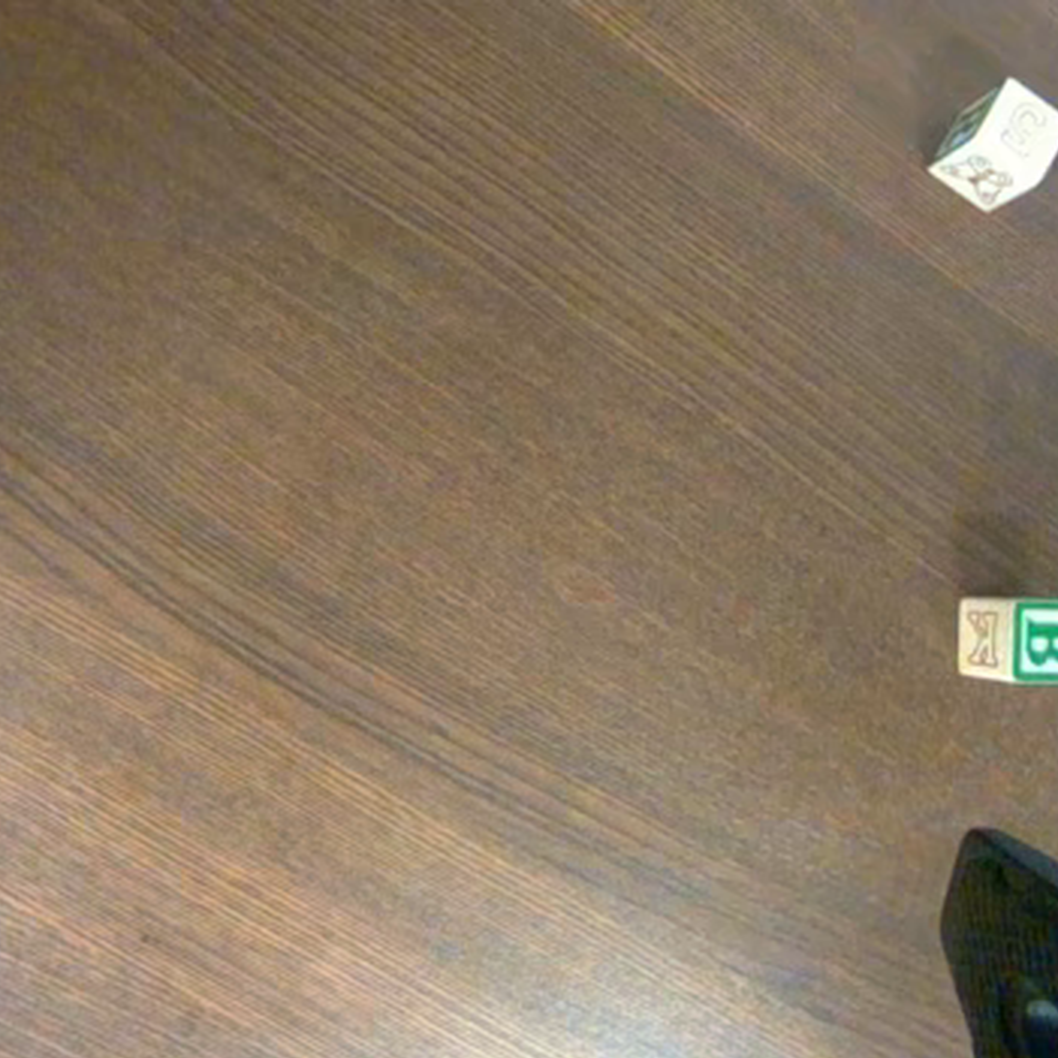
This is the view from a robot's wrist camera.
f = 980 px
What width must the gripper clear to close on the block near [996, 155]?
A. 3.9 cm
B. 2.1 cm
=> A
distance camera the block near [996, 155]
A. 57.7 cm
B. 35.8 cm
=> B
